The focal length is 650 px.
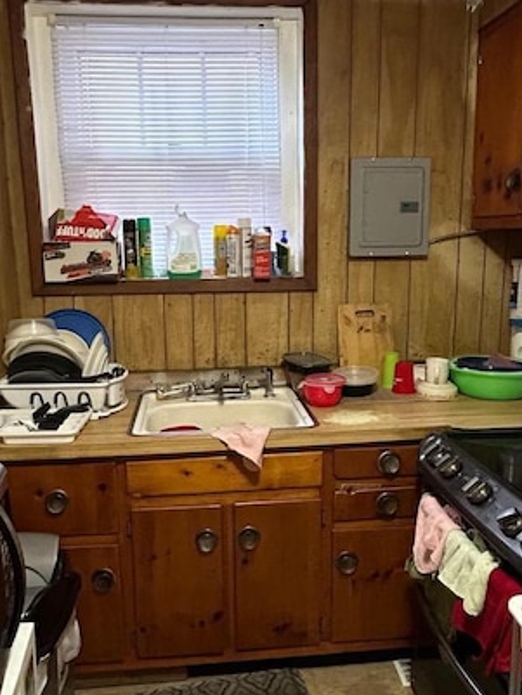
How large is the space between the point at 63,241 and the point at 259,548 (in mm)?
1337

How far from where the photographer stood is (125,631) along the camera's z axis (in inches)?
80.9

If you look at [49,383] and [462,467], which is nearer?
[462,467]

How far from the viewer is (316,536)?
2070mm

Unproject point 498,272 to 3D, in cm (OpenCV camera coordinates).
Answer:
(97, -30, 268)

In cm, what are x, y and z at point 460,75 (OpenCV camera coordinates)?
(77, -105, 254)

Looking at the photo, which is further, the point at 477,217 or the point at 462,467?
the point at 477,217

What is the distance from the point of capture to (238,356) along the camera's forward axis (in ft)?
8.56

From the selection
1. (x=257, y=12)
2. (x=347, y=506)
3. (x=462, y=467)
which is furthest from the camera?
(x=257, y=12)

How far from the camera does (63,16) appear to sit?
2398mm

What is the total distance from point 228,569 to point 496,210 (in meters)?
1.54

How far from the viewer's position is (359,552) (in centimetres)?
210

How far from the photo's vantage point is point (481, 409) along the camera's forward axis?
2166 mm

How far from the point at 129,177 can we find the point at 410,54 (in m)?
1.17

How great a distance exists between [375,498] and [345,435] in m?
0.23

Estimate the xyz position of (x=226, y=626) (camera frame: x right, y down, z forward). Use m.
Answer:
(-0.11, 0.90, 2.10)

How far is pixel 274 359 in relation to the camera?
8.62 feet

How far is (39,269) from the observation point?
2481 mm

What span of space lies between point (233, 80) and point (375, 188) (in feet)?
2.26

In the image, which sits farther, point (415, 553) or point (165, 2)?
point (165, 2)

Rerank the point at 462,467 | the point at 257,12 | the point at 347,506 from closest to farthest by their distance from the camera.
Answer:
1. the point at 462,467
2. the point at 347,506
3. the point at 257,12

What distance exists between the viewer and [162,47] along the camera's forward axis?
2477mm

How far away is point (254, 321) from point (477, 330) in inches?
36.6
